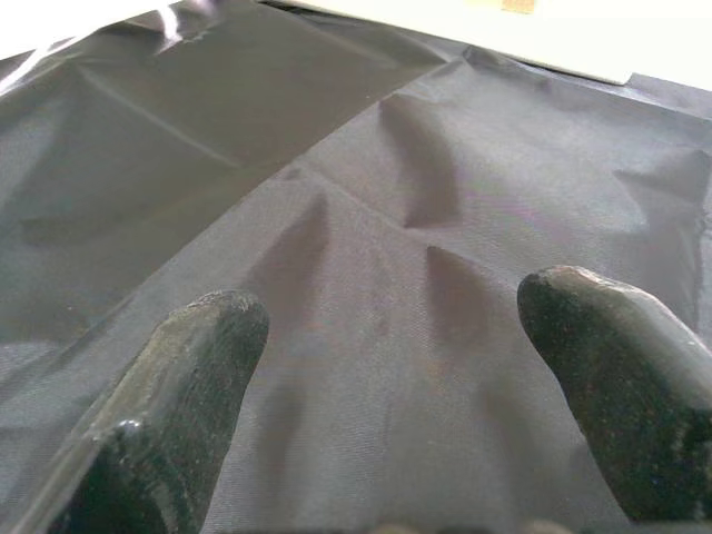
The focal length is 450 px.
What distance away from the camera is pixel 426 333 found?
0.605 feet

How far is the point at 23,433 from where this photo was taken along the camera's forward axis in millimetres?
148

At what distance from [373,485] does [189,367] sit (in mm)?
98

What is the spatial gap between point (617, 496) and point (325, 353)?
4.60 inches

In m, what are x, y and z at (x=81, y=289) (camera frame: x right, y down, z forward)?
(-0.115, 0.014, 0.190)

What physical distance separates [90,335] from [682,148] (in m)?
0.350

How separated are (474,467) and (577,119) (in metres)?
0.261

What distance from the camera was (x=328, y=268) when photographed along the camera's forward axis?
8.11 inches

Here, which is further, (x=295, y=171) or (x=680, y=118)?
(x=680, y=118)

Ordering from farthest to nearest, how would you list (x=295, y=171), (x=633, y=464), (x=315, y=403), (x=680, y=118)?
(x=680, y=118) > (x=295, y=171) > (x=315, y=403) > (x=633, y=464)

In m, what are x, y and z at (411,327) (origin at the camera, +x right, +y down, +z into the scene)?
(0.024, 0.029, 0.186)

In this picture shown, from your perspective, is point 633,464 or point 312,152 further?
point 312,152

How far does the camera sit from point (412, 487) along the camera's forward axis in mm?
142

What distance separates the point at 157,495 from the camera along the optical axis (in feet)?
0.202

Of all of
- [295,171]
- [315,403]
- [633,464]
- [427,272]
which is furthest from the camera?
[295,171]

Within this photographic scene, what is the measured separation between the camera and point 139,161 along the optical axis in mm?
259

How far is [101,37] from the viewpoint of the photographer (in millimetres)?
340

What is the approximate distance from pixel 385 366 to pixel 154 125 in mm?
216

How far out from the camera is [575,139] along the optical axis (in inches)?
11.68

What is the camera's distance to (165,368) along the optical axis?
0.216ft

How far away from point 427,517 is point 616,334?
96mm

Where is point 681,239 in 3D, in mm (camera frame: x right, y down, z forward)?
(169, -9, 230)

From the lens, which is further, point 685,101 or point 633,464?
point 685,101
